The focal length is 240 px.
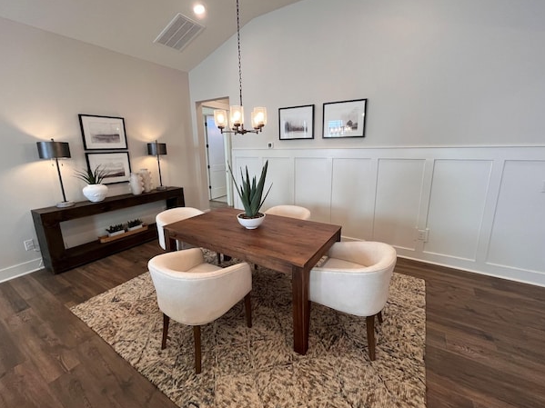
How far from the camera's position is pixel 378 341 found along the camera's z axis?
1.74 meters

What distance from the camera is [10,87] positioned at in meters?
2.53

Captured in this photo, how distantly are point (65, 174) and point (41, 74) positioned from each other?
114cm

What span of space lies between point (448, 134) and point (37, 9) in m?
4.46

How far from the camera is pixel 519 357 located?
5.25 ft

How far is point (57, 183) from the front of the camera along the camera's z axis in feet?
9.67

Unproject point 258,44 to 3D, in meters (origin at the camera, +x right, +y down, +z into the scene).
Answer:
(-0.20, -2.35, 3.49)

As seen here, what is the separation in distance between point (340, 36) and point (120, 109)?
10.5 ft

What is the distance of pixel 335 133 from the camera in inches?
122

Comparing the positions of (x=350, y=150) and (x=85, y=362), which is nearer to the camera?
(x=85, y=362)

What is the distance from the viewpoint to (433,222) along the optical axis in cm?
272

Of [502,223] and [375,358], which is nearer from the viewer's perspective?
[375,358]

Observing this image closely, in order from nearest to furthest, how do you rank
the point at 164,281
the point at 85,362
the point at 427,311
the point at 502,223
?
the point at 164,281 → the point at 85,362 → the point at 427,311 → the point at 502,223

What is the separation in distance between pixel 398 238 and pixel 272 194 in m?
1.89

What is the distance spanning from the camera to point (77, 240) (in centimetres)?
321

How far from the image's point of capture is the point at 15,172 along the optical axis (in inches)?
104

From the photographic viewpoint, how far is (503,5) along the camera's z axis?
209 cm

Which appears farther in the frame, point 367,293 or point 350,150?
point 350,150

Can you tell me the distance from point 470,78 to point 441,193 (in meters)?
1.15

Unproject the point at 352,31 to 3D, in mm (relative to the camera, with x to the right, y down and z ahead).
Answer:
(945, -2042, 2784)

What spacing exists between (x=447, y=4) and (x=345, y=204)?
2286mm

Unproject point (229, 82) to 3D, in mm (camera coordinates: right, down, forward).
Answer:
(-708, -2020, 3921)

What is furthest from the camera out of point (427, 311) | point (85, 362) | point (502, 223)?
point (502, 223)
